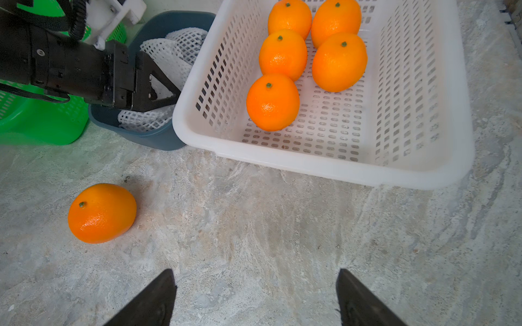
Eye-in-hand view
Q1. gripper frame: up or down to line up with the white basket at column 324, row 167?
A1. In the gripper frame, pointing straight at the white basket at column 324, row 167 requires the gripper to move up.

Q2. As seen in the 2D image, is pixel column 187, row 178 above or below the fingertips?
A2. In the 2D image, pixel column 187, row 178 is above the fingertips.

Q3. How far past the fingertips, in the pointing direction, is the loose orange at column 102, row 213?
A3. The gripper's remaining advance to be level with the loose orange at column 102, row 213 is 12.4 centimetres.

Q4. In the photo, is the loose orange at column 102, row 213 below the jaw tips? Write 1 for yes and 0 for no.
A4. 0.

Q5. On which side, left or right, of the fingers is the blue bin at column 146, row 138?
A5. To grasp the blue bin at column 146, row 138, the jaws have to slide left.

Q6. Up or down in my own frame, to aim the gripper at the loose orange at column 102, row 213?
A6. For pointing at the loose orange at column 102, row 213, the required vertical shift in the gripper's own frame is down.

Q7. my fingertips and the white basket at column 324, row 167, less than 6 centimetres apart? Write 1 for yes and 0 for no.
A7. 0

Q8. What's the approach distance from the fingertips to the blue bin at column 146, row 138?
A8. In the gripper's forward direction, the gap from the tips to the blue bin at column 146, row 138 measures 18.8 centimetres.

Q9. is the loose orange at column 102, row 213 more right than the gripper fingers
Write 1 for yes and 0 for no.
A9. 0

